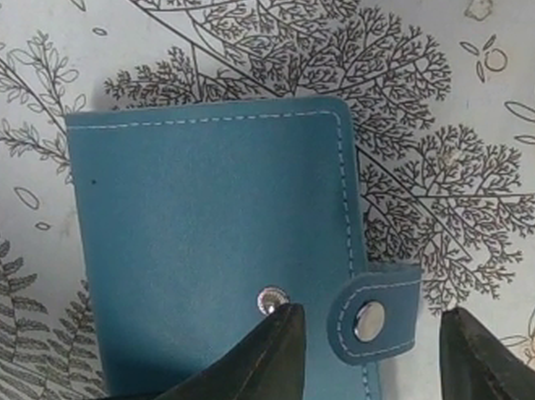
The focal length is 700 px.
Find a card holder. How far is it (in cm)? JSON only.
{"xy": [213, 183], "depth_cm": 17.0}
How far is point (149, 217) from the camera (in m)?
0.176
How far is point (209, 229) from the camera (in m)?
0.174
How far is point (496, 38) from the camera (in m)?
0.174
